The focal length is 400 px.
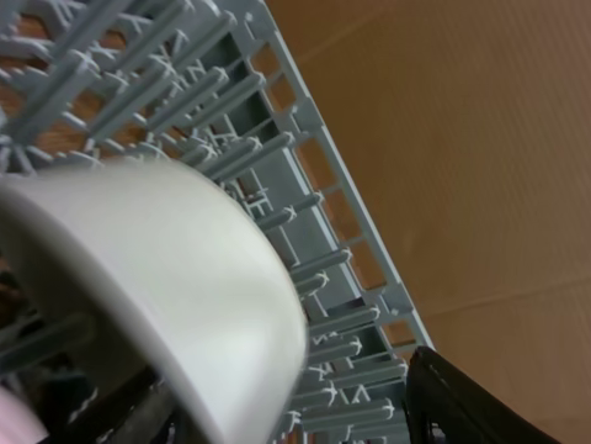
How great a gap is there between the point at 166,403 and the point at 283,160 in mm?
313

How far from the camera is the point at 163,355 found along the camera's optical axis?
8.3 cm

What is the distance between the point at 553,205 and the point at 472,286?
132 millimetres

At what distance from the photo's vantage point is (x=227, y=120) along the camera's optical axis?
14.97 inches

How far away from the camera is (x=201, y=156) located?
12.67 inches

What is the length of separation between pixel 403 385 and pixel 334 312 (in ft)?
0.33

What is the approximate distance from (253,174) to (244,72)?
0.10 metres

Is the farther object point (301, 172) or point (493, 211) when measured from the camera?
point (493, 211)

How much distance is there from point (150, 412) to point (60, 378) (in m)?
0.16

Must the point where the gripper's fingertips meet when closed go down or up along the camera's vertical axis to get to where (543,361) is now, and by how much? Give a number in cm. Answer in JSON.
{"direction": "down", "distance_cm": 13.6}

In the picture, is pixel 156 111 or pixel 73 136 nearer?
pixel 73 136

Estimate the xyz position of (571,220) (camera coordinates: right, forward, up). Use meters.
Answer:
(0.304, 0.433, 0.002)

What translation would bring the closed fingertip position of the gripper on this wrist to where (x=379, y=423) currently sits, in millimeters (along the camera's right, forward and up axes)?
(71, 244, -137)

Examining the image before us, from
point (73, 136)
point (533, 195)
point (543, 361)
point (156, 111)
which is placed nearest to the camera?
point (73, 136)

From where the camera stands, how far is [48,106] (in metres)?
0.19

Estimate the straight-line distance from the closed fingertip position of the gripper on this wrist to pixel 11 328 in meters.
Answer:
0.16

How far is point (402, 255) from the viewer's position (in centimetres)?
52.5

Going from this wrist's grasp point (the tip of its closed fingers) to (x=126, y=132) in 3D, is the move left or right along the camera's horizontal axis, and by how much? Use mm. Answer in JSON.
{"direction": "left", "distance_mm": 122}

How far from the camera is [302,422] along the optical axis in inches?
12.31

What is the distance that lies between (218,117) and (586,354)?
48.7cm

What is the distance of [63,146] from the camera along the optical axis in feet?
0.80

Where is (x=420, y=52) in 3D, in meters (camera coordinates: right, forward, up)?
(0.143, 0.452, 0.193)

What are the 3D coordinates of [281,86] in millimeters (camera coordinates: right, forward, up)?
(-13, 374, 127)

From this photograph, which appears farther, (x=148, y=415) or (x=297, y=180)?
(x=297, y=180)

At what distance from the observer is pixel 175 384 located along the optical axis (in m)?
0.08

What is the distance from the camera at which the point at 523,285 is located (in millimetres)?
469

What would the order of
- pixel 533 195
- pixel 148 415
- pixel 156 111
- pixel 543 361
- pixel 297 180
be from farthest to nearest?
1. pixel 543 361
2. pixel 533 195
3. pixel 297 180
4. pixel 156 111
5. pixel 148 415
